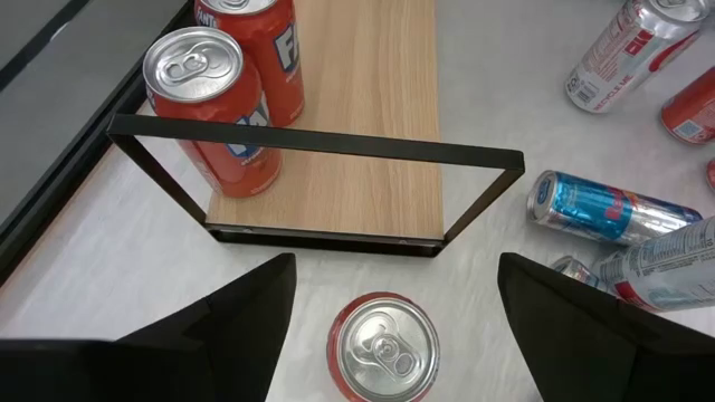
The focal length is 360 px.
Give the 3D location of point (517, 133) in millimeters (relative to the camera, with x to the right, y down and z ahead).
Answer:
(174, -79, 399)

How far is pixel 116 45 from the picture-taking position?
145.3 centimetres

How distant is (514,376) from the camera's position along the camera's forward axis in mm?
304

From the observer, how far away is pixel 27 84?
1362mm

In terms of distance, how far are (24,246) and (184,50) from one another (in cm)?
25.8

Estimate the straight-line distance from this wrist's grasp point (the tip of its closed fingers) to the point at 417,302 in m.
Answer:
0.227

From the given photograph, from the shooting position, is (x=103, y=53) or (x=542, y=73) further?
(x=103, y=53)

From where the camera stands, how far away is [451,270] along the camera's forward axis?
1.101 ft

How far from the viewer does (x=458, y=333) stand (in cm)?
31.4

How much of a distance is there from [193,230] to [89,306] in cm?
10.2

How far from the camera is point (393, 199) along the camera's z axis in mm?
311

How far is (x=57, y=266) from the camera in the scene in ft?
1.031

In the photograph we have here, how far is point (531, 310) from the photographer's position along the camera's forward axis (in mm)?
87

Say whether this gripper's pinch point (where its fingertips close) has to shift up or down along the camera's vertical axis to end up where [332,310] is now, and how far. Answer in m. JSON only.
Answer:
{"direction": "down", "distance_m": 0.073}

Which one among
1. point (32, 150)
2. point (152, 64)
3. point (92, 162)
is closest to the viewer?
point (152, 64)

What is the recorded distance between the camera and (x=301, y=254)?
33.3 cm

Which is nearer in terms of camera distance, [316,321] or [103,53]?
[316,321]

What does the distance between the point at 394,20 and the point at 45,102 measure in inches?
60.91

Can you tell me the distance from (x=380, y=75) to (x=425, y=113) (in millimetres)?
61

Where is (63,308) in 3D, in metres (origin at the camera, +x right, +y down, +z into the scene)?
(-0.251, 0.087, 0.302)

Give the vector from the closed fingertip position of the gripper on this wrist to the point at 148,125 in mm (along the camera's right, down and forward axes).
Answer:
(-110, -56, 59)

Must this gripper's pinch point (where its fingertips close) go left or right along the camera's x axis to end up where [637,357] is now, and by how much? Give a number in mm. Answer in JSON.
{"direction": "right", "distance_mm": 35}

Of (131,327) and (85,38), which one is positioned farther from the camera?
(85,38)

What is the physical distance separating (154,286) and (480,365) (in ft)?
0.949

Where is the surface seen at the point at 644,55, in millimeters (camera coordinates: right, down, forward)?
(264, -140, 333)

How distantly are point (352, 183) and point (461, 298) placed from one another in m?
0.143

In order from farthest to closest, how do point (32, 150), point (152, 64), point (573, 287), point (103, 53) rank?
point (103, 53) → point (32, 150) → point (152, 64) → point (573, 287)
